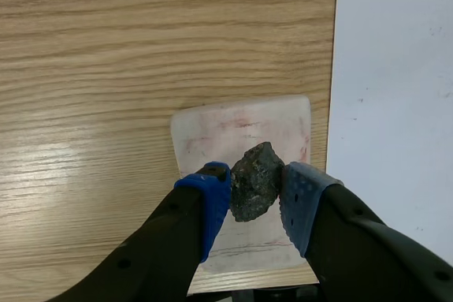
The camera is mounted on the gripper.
The span of the dark grey mineral chunk from edge to edge is 2 cm.
The dark grey mineral chunk seen at (255, 174) lies at a distance from the white paper seen at (399, 131) of about 8 cm.
Relative to the camera, the white paper seen at (399, 131) sits at a depth of 15 cm.
The z-distance from the camera to the dark grey mineral chunk is 13 cm.
